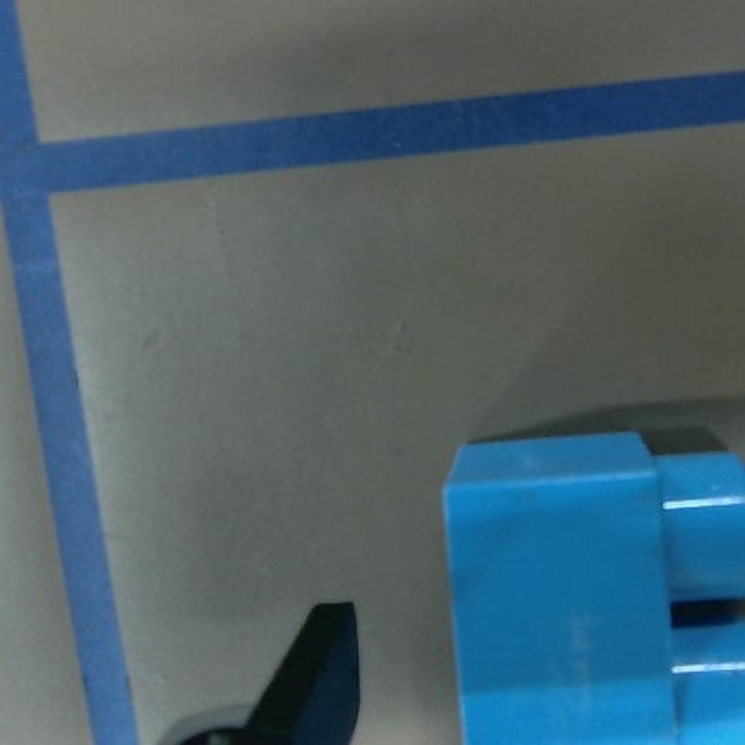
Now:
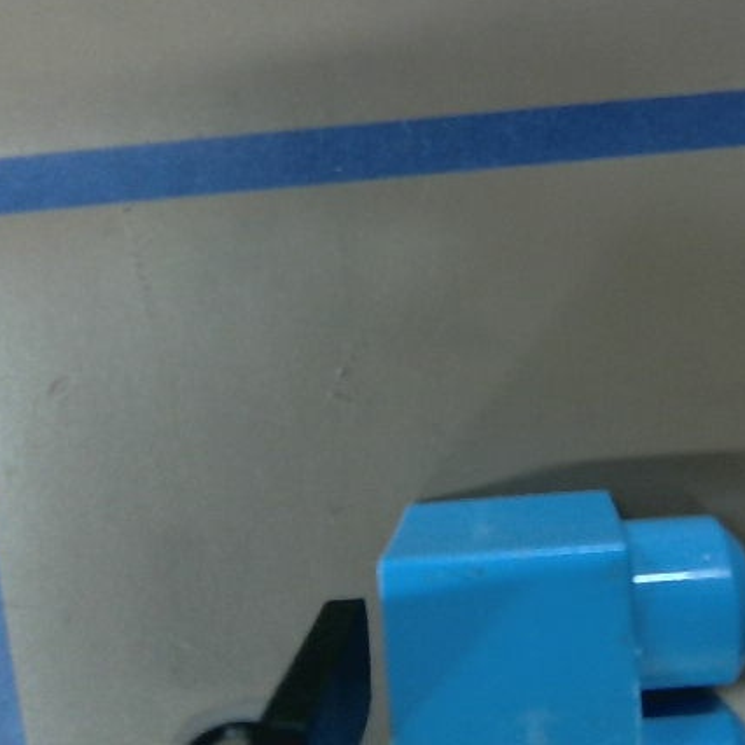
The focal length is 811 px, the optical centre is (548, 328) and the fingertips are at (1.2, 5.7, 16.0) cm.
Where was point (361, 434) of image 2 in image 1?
[418, 383]
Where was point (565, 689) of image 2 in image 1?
[605, 598]
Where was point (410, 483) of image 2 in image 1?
[462, 426]
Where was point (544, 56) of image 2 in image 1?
[580, 40]
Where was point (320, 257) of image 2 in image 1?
[382, 225]
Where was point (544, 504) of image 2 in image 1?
[583, 443]
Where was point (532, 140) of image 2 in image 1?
[570, 117]
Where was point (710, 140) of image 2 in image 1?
[731, 115]
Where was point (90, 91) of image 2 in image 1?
[176, 77]
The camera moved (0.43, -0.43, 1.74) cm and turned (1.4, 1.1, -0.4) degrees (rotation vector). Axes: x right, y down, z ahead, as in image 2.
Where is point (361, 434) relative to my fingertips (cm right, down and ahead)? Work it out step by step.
In image 1: (418, 383)
Lens distortion: small
Without the rotation = (418, 383) rotated by (-1.4, -1.1, 0.4) degrees = (401, 402)
Parallax in x = 401 - 361 = 40 px
Pixels from centre = 401 - 548 = -147 px
Depth = (focal length * move right - pixels from centre * move ahead) / parallax = (811 * 0.43 - (-147) * 1.74) / 40 = (348.73 - (-255.78)) / 40 = 604.51 / 40 = 15.1 cm
Right of the camera = (x - centre x) * depth / focal length = (361 - 548) * 15.1 / 811 = -3.5 cm
Down from the camera = (y - centre y) * depth / focal length = (434 - 328) * 15.1 / 811 = 2.0 cm
From the fingertips = (right, down, depth) - fingertips = (-3.5, 2.0, 15.1) - (1.2, 5.7, 16.0) = (-4.7, -3.7, -0.9) cm
Between the fingers? no
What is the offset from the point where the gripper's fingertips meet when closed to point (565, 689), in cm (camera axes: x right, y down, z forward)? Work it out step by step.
In image 1: (605, 598)
Lens distortion: small
Without the rotation = (605, 598) rotated by (-1.4, -1.1, 0.4) degrees = (588, 620)
Parallax in y = 620 - 689 = -69 px
Pixels from centre = 620 - 328 = 292 px
Depth = (focal length * move down - pixels from centre * move ahead) / parallax = (811 * (-0.43) - 292 * 1.74) / (-69) = (-348.73 - 508.08) / (-69) = -856.81 / (-69) = 12.4 cm
Right of the camera = (x - centre x) * depth / focal length = (565 - 548) * 12.4 / 811 = 0.3 cm
Down from the camera = (y - centre y) * depth / focal length = (689 - 328) * 12.4 / 811 = 5.5 cm
From the fingertips = (right, down, depth) - fingertips = (0.3, 5.5, 12.4) - (1.2, 5.7, 16.0) = (-0.9, -0.2, -3.6) cm
Between the fingers? maybe
